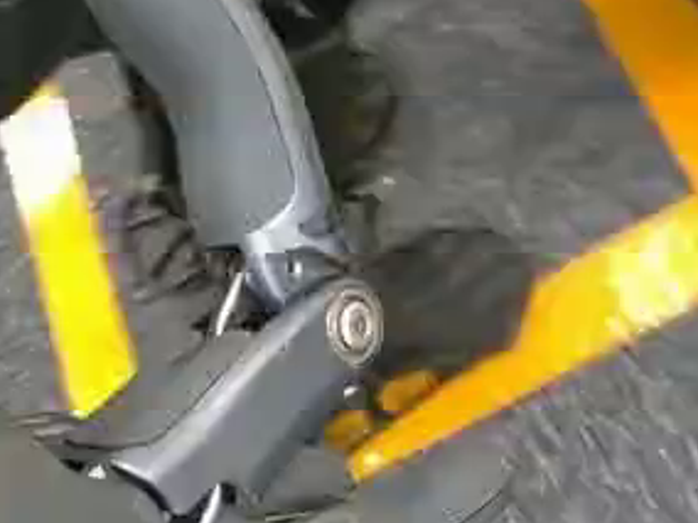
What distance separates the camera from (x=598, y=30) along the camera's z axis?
30.58 inches

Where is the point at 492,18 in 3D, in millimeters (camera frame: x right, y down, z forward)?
(109, -187, 809)

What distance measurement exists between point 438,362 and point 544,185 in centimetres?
14.6

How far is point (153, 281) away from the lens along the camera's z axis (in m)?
0.818

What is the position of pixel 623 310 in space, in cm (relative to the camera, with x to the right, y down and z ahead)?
(17.7, 3.1, 70.3)

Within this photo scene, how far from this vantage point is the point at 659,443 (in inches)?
26.38

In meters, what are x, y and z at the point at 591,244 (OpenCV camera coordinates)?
(0.162, -0.013, 0.727)

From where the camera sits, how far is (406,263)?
75.8 cm

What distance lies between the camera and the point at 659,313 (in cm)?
69.4

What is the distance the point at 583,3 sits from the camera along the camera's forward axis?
0.788 meters

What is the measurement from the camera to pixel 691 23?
0.754 meters

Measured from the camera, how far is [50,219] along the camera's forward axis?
86.9 centimetres

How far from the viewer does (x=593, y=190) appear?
73.8 centimetres
